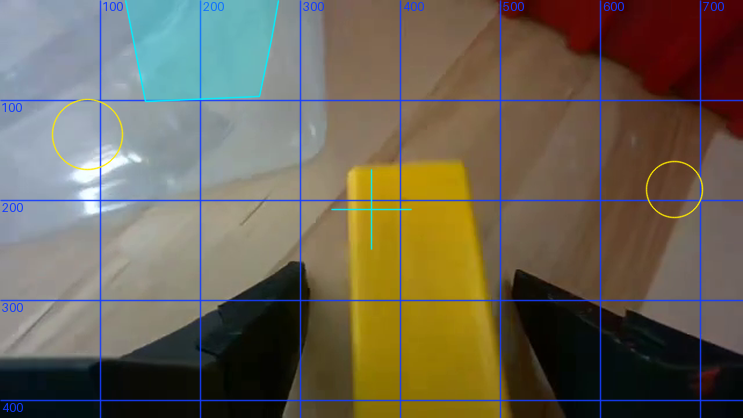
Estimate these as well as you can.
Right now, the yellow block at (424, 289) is 3.0 cm from the gripper tips.
